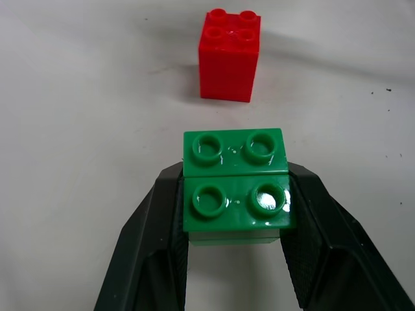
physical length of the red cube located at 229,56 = 4.4 centimetres
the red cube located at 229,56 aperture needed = 2.8 centimetres
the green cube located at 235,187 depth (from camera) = 7.6 centimetres
